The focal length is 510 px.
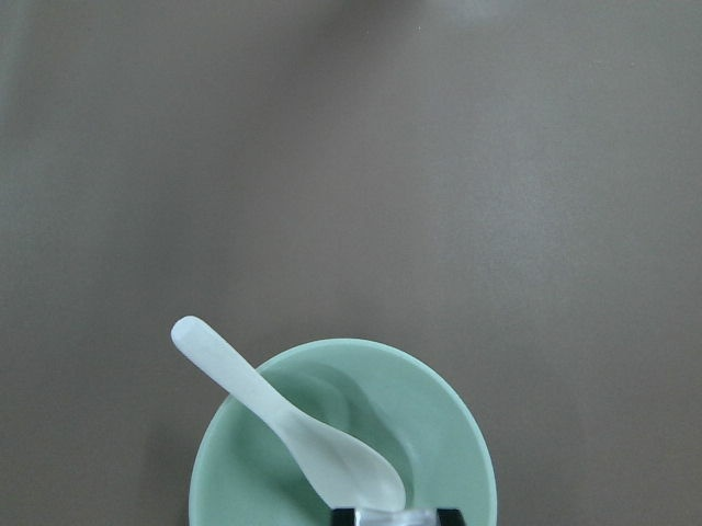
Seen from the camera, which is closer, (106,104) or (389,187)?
(389,187)

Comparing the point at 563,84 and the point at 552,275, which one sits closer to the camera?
the point at 552,275

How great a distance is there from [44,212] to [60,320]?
8.6cm

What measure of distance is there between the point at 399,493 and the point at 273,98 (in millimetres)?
292

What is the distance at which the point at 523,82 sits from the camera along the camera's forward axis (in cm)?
39.2

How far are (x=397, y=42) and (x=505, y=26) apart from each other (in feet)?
0.30

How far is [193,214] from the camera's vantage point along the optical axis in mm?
348

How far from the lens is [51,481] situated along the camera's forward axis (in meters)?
0.28

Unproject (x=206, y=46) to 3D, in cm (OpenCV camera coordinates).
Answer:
(-12.0, -17.8, 41.9)

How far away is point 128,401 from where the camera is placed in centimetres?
29.4

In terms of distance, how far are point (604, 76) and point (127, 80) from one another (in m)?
0.38

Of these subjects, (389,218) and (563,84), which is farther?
(563,84)

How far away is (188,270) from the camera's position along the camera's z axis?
33.0 cm

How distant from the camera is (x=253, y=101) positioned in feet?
1.28

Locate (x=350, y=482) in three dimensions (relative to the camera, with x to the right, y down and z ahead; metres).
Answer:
(-0.001, 0.111, 0.254)

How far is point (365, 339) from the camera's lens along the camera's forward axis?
30.6cm

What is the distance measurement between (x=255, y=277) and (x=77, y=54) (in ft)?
0.87

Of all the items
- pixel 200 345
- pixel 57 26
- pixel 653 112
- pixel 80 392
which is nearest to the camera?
pixel 200 345

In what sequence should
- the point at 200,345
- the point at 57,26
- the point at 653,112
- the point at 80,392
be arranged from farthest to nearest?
1. the point at 57,26
2. the point at 653,112
3. the point at 80,392
4. the point at 200,345

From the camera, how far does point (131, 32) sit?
43.0cm

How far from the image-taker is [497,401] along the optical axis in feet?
0.94

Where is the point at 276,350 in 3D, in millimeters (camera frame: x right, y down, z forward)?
(-45, 53, 305)

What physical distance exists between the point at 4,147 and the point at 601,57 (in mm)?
465
